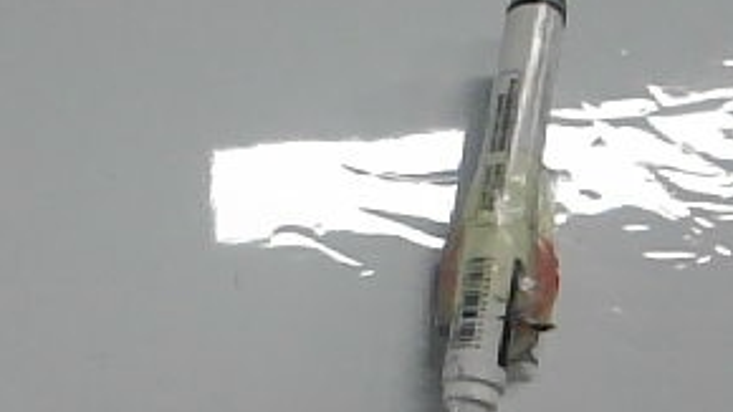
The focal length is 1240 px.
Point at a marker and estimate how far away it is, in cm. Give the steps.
Pixel: (496, 266)
Opposite edges: (449, 234), (552, 242)
Span in pixels = √((552 − 449)² + (242 − 234)²) = 103 px
Real span ≈ 2.6 cm
Distance from the camera = focal length × real span ÷ span in pixels = 1240 × 2.6 ÷ 103 = 31.3 cm
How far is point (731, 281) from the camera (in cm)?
32.5
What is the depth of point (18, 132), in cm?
33.8
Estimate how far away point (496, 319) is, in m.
0.292
